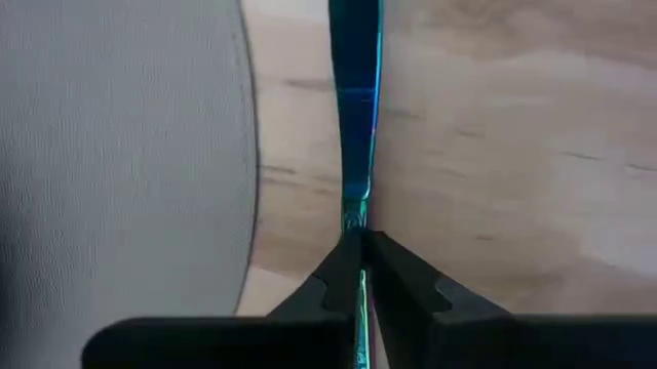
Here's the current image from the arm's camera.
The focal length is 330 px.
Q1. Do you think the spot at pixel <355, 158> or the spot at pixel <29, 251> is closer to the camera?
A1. The spot at pixel <355, 158>

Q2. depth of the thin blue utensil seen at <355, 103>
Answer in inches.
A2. 4 in

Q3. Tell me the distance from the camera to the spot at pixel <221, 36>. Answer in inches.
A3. 4 in

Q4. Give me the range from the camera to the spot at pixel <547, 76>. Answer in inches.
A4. 4 in

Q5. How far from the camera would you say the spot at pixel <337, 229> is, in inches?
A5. 5 in

